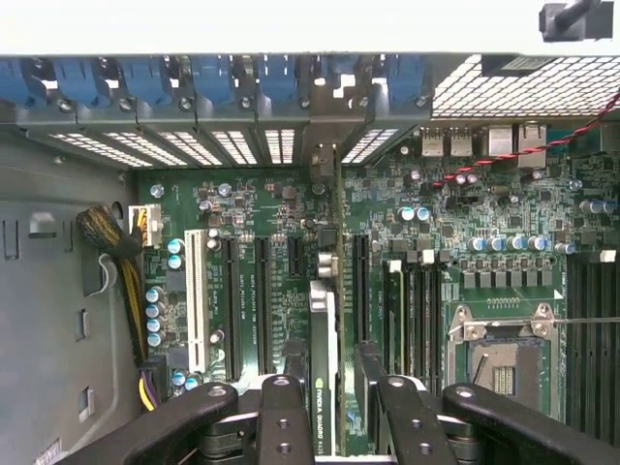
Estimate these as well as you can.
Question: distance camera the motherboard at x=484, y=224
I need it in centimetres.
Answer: Estimated at 25 centimetres.

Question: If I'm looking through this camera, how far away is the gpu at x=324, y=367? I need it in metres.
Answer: The camera is 0.17 metres from the gpu at x=324, y=367.

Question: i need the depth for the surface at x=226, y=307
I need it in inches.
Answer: The surface at x=226, y=307 sits about 9 inches away.

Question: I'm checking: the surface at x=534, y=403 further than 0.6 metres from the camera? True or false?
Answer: False.

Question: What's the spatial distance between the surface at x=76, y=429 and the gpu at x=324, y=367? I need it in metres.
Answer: The distance is about 0.12 metres.

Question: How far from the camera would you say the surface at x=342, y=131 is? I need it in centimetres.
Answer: I'd say 15 centimetres.

